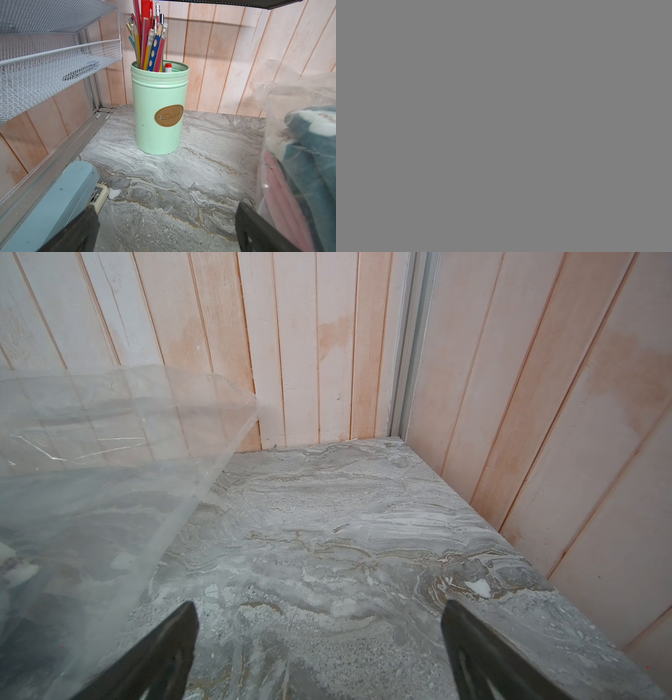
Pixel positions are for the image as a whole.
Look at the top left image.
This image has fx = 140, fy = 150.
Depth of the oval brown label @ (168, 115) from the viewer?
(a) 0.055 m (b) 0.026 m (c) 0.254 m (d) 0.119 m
c
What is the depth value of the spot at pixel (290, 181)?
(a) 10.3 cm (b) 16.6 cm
b
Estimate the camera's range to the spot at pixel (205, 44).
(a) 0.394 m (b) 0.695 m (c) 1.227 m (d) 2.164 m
a
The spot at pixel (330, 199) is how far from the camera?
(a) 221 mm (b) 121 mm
b
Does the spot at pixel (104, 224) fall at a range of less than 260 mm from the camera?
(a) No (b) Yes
b
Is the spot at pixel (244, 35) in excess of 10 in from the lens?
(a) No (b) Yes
b
